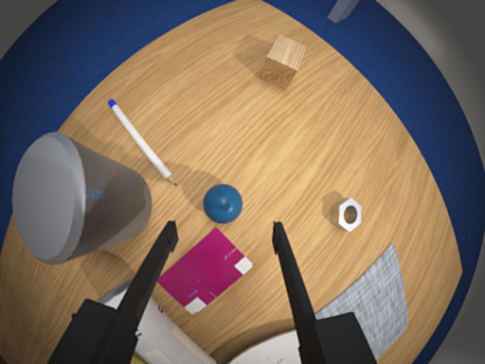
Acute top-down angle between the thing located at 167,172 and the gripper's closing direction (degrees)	46
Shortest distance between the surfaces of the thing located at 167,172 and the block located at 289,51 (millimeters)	146
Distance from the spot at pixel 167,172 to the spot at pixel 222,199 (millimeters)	63
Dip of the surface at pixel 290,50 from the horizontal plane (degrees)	0
